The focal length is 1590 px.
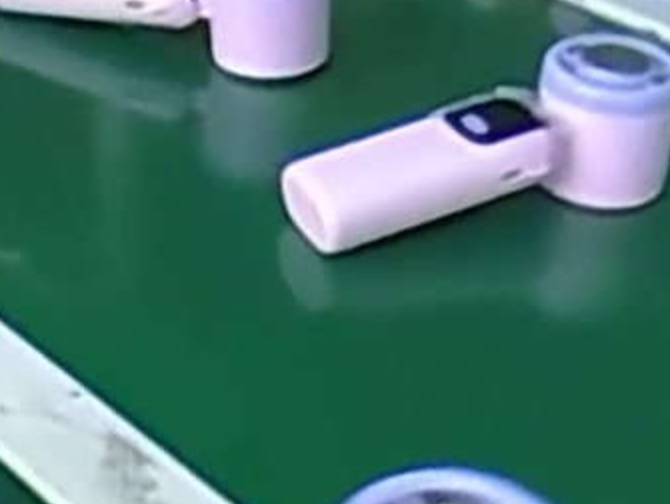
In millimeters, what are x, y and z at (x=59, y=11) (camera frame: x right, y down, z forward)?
(-134, -117, 762)

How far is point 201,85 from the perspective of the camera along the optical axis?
771mm

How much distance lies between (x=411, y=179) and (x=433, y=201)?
0.012 m

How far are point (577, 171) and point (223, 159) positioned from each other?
0.241m

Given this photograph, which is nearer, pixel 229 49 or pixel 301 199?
pixel 301 199

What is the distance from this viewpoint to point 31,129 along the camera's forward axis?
1468 millimetres

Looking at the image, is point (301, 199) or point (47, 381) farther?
point (301, 199)

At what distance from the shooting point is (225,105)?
2.601 feet

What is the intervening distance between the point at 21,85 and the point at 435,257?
0.866 meters

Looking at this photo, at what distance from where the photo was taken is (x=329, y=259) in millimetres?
617

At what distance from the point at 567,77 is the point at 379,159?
3.34 inches

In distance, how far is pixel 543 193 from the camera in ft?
2.107

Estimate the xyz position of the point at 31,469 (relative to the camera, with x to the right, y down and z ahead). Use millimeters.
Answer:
(-94, 67, 492)

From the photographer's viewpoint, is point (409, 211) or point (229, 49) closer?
point (409, 211)

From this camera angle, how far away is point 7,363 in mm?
534

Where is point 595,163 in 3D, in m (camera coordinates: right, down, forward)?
(0.104, -0.036, 0.641)

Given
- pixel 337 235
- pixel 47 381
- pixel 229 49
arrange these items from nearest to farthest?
1. pixel 47 381
2. pixel 337 235
3. pixel 229 49

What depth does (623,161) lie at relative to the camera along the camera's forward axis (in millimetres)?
644

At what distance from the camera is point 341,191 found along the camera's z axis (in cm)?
61.5

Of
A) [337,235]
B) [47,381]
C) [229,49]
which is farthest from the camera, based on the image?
[229,49]

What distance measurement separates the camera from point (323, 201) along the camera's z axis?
609 millimetres

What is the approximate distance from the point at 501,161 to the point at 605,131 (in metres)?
0.047

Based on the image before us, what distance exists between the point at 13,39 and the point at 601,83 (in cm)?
30.3
